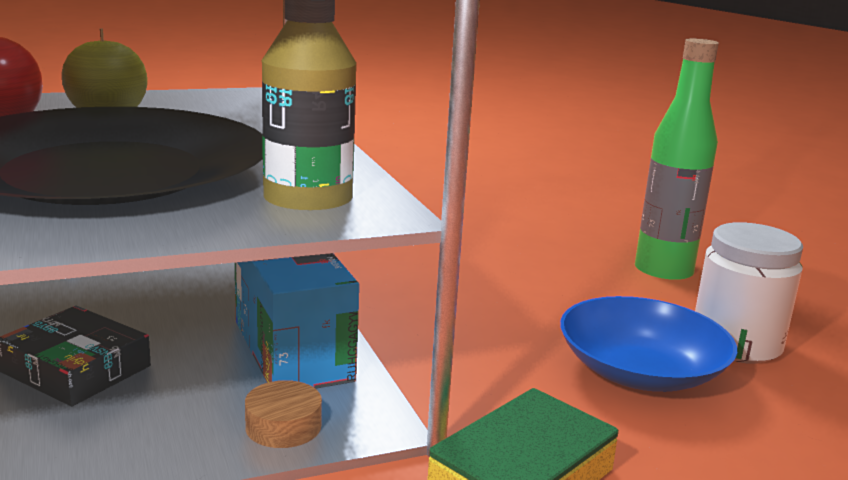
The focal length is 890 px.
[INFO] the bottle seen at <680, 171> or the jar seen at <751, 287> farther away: the bottle
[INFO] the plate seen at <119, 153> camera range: 24.7 inches
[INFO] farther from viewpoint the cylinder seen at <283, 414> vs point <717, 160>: point <717, 160>
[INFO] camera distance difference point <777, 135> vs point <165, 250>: 39.5 inches
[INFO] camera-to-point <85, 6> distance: 96.5 inches
